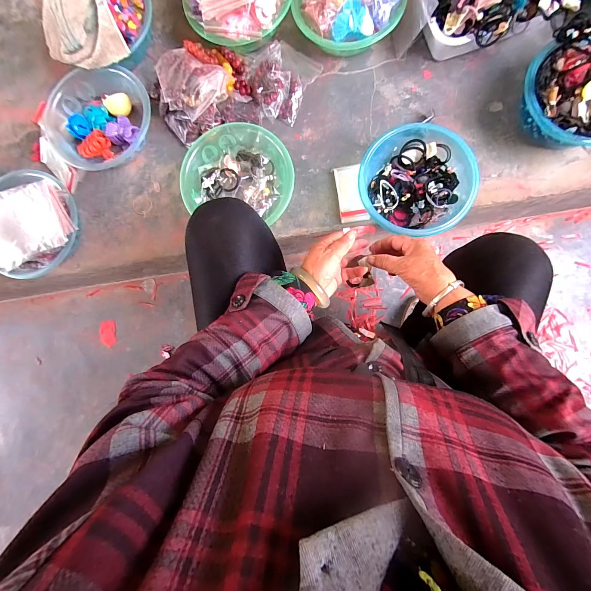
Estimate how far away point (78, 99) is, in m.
0.597
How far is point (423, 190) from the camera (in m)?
0.538
